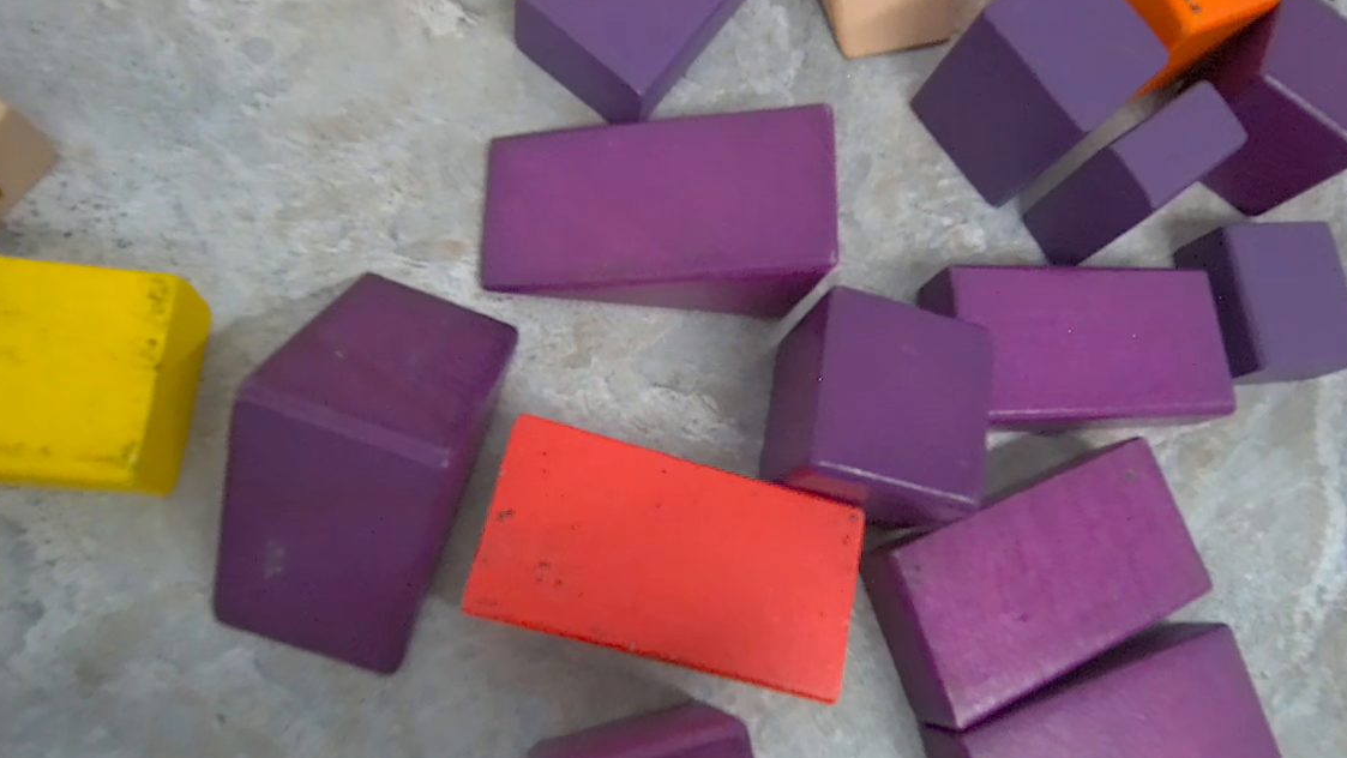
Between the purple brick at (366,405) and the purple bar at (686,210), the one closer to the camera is the purple brick.
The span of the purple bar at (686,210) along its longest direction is six centimetres.
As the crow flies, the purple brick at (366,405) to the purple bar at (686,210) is six centimetres.
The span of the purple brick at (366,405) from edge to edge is three centimetres.
